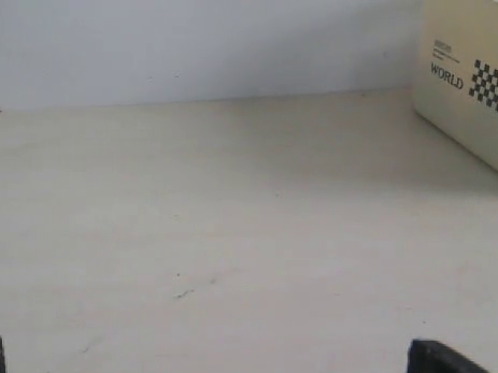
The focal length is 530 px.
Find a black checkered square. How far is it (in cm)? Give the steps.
Location: (489, 81)
Endpoints: (479, 101), (496, 69)
Apparent size = sqrt((496 - 479)**2 + (101 - 69)**2) = 36 px
Real size ~ 3.2 cm
Depth = focal length * real size / apparent size = 530 * 3.2 / 36 = 47.1 cm
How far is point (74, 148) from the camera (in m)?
0.582
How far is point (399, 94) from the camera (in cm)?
64.7
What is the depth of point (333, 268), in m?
0.397
